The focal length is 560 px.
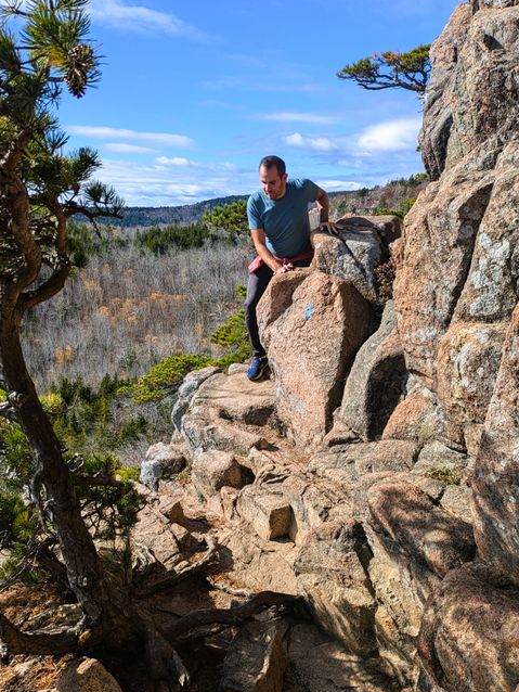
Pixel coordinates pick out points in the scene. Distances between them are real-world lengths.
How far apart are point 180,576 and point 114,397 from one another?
14814mm

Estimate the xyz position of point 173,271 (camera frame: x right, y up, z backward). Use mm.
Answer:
(-6442, 5514, -43109)

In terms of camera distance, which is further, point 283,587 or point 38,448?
point 283,587

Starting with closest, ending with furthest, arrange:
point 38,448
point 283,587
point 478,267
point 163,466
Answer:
point 38,448
point 478,267
point 283,587
point 163,466

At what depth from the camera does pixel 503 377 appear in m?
3.94

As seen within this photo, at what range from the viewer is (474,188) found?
506cm

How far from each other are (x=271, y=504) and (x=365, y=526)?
1.54 metres

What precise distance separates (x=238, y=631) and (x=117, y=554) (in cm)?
156

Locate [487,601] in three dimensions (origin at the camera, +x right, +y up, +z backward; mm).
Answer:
(1440, -1614, -3431)

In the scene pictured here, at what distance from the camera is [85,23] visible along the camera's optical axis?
2445 mm

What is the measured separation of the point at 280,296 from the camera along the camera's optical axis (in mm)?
7933

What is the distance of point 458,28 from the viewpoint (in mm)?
7720

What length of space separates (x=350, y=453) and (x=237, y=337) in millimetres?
7436

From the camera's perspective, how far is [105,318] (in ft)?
122

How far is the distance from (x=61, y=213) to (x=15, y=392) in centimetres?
120

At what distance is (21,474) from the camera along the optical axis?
13.2 feet

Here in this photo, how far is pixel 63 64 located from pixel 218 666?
4.65 meters

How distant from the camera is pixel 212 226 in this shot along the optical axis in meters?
21.1

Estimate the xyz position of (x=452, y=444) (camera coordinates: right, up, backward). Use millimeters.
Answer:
(1769, -903, -5089)

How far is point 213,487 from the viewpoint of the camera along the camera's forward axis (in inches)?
304

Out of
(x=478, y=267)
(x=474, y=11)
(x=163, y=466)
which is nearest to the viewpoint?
(x=478, y=267)

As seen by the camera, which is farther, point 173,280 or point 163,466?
point 173,280

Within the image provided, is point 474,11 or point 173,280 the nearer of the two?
point 474,11
